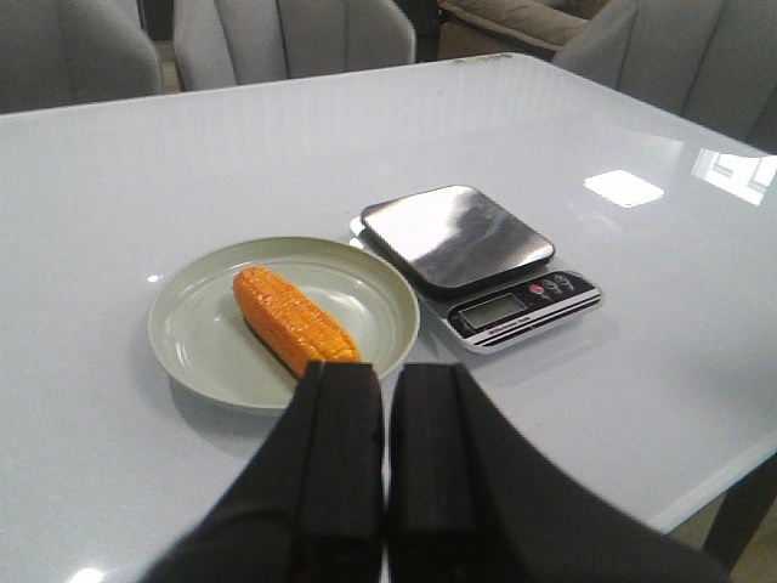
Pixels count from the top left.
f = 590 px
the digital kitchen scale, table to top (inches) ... 1.6
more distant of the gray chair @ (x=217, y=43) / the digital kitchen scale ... gray chair
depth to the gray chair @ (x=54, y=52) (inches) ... 38.9
